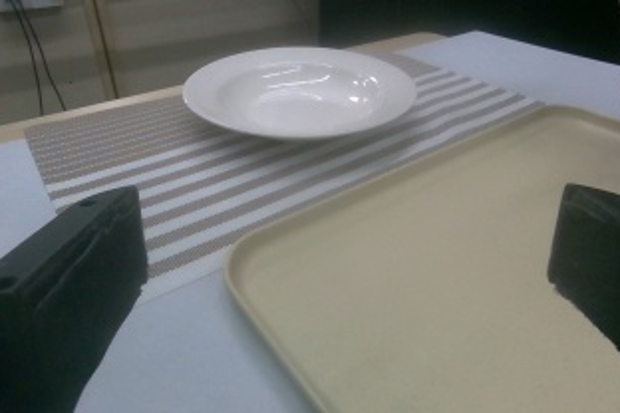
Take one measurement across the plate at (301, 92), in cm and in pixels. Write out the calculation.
Physical span ≈ 20.9 cm
Edge pixels: (181, 92), (416, 92)
Span in pixels = 416 - 181 = 235 px
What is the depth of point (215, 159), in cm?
35.2
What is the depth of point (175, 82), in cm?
159.3
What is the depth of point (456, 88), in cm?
48.4
